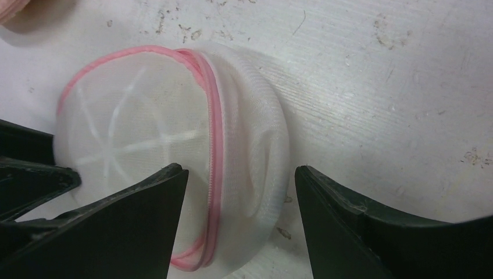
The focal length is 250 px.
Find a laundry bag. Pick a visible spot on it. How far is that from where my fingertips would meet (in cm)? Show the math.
Where the fingertips would meet: pixel (239, 170), depth: about 14.9 cm
Laundry bag: pixel (161, 106), depth: about 17.5 cm
Forward = object depth - fingertip depth = 17.5 - 14.9 = 2.6 cm
Right of the fingertips: about -5.4 cm
Down from the fingertips: about -4.1 cm
Straight-line distance = sqrt(forward^2 + right^2 + down^2) = sqrt(2.6^2 + (-5.4)^2 + (-4.1)^2) = 7.3 cm
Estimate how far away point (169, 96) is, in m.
0.175
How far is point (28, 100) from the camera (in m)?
0.279
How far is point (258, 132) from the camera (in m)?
0.171
